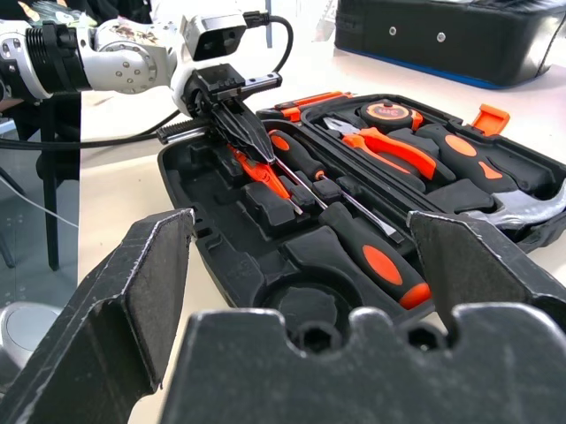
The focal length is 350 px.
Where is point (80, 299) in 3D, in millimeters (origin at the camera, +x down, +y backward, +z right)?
(16, -59, -34)

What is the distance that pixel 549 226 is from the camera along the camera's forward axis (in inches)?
8.95

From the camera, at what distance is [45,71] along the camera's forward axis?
0.309 metres

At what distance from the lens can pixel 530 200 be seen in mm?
254

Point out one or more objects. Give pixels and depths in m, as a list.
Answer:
- small orange tester screwdriver (261, 171): 0.288 m

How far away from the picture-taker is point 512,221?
0.239 metres

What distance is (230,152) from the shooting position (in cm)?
31.4

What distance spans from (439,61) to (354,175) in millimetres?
392

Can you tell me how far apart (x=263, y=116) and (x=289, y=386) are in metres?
0.394

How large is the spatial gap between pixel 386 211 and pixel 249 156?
0.121 m

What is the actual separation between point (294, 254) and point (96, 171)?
23.0 cm

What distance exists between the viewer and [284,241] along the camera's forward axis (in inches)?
9.46

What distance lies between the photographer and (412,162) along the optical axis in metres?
0.307

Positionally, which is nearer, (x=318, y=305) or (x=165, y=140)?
(x=318, y=305)

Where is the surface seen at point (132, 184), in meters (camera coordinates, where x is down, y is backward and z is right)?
(-0.022, -0.319, -0.136)

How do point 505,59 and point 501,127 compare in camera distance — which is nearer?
point 501,127

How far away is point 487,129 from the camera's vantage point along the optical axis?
0.341 metres
